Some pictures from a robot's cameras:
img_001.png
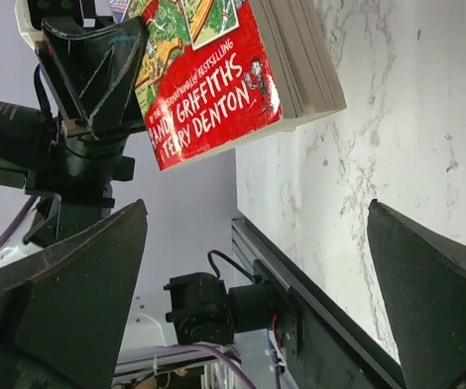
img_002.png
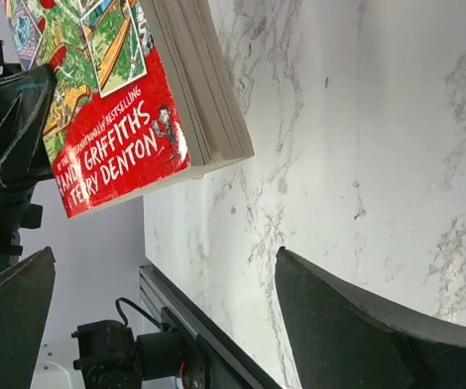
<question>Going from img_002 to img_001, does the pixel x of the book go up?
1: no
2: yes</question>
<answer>2: yes</answer>
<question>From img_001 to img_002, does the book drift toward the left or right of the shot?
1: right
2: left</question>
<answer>2: left</answer>
